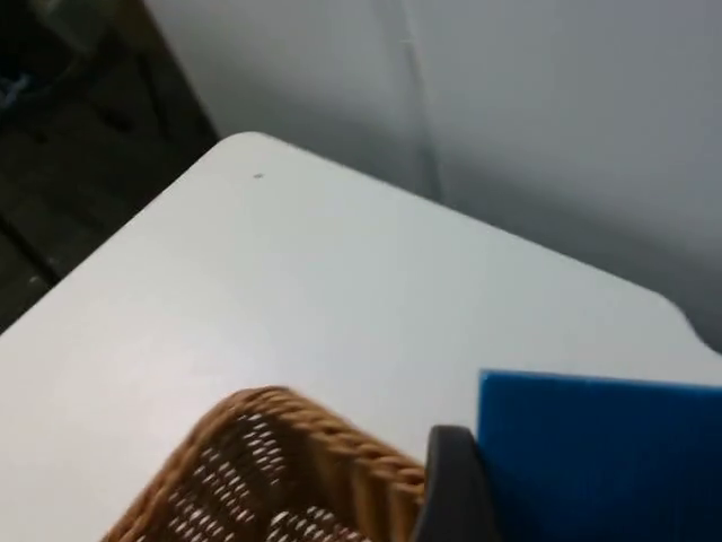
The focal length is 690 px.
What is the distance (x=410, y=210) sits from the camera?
2.133ft

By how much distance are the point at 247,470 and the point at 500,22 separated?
1.212ft

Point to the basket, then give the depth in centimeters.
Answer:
(282,474), 41.9 centimeters

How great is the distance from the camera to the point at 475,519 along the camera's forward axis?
87 millimetres

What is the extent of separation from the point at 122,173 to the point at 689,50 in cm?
181.6

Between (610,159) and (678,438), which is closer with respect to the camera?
(678,438)

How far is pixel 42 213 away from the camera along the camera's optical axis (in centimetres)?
196.4

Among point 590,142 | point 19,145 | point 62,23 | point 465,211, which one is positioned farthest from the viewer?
point 19,145

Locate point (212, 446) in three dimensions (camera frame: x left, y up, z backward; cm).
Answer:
(8.0, -8.5, -37.5)

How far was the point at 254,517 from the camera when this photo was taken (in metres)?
0.425

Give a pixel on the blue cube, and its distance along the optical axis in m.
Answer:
(598, 439), 0.111 m

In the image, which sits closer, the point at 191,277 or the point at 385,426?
the point at 385,426

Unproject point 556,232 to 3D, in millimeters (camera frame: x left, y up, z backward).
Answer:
(-189, 56, -662)

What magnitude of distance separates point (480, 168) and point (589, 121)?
0.147m

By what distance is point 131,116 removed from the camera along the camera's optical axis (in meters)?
2.176

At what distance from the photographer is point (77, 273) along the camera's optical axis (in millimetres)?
685

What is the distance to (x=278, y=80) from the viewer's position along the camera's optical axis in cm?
78.9

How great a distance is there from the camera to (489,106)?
1.952ft

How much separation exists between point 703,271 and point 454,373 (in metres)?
0.230
